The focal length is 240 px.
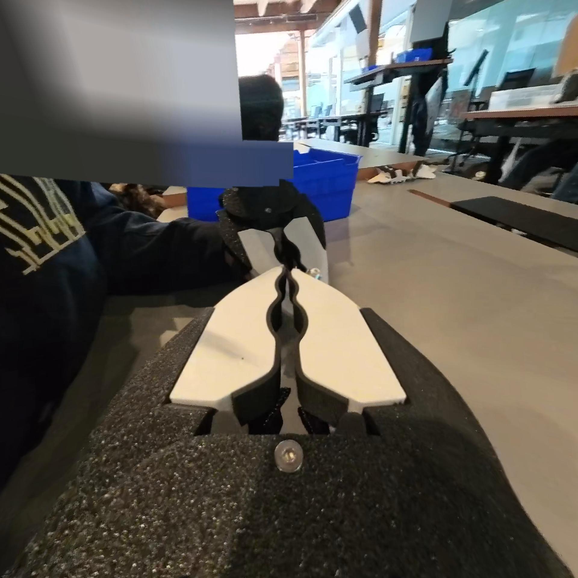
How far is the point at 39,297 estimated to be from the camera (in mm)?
175

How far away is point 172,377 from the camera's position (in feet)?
0.224

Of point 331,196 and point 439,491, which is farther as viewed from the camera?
point 331,196

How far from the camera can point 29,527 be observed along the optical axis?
0.131 m

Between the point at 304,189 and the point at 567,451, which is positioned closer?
the point at 567,451

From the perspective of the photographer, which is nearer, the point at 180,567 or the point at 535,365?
the point at 180,567

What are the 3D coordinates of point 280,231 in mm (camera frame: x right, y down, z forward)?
(-9, -55, 234)

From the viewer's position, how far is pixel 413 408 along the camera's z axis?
6.1 centimetres

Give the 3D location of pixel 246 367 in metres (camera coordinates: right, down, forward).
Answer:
(-0.013, 0.023, 0.071)

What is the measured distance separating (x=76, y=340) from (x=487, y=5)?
19.979 feet

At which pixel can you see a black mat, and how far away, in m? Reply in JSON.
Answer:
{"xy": [516, 215], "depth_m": 0.400}

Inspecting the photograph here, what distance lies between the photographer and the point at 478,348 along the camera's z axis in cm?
19.9

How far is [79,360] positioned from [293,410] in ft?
0.643

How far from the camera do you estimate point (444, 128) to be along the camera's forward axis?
15.251 feet

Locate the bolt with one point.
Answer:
(314, 272)

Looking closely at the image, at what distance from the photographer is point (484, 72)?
3709mm

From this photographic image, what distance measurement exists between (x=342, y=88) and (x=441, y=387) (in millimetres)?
6449

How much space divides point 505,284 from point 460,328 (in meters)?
0.100

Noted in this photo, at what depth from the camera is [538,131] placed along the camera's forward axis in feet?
4.496
